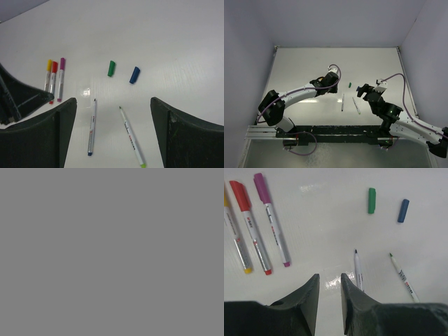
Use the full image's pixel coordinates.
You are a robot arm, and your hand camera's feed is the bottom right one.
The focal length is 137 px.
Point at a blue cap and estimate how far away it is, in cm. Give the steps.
Location: (403, 210)
Edge pixels: (400, 222), (406, 199)
Apparent size = sqrt((406 - 400)**2 + (222 - 199)**2) = 24 px
Physical size ~ 4.3 cm
Distance = focal length * physical size / apparent size = 137 * 4.3 / 24 = 24.5 cm
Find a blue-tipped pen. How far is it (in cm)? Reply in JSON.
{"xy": [358, 272], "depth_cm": 25.0}
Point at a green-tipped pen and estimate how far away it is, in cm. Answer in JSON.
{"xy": [404, 278], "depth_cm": 27.2}
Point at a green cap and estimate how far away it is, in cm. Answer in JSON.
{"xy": [371, 201], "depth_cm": 23.3}
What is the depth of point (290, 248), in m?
0.222
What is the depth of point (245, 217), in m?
0.195
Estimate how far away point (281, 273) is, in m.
0.224
